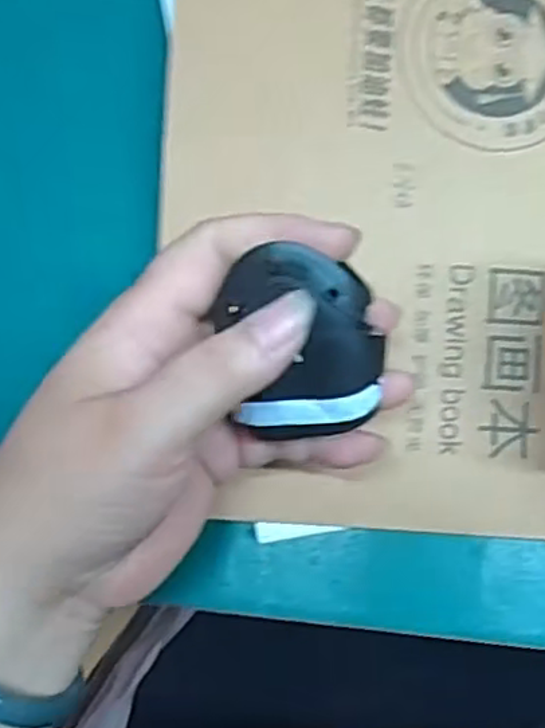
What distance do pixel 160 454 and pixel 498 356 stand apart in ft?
0.50

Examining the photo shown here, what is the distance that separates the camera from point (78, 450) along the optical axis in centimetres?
23.4

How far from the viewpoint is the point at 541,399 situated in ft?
1.05

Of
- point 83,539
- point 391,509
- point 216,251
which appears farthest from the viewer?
point 391,509

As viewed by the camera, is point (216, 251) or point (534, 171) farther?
point (534, 171)

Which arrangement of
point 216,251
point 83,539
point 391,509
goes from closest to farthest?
point 83,539 → point 216,251 → point 391,509

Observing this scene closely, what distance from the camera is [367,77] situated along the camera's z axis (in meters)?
0.34

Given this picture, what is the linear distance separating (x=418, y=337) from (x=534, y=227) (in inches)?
2.49

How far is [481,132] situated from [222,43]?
4.10 inches

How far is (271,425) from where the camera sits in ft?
0.87

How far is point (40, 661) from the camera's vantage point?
10.02 inches

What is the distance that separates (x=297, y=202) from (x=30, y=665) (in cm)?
19.3

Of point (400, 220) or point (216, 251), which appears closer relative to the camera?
point (216, 251)

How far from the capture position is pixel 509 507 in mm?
317

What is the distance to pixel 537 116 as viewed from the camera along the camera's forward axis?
1.090ft

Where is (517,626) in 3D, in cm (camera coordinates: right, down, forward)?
(9.9, 10.6, 32.0)

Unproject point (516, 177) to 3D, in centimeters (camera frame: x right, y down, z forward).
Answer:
(9.5, -7.1, 33.3)

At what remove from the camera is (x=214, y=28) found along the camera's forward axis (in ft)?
1.14

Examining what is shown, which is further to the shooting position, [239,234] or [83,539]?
[239,234]

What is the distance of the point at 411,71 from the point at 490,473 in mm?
157

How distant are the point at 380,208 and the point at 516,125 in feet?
0.20

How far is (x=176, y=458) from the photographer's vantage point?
0.777ft

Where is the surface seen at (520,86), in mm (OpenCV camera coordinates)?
(96, -106, 336)
